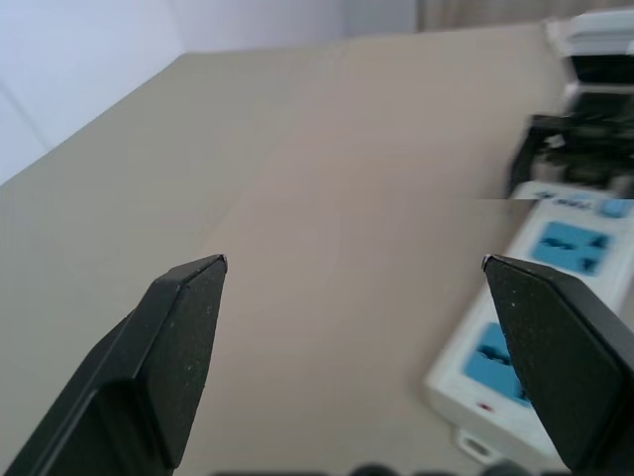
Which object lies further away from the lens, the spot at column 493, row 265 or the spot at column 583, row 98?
The spot at column 583, row 98.
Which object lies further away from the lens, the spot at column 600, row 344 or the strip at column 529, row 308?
The strip at column 529, row 308.
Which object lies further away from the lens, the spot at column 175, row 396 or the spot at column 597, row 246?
The spot at column 597, row 246.
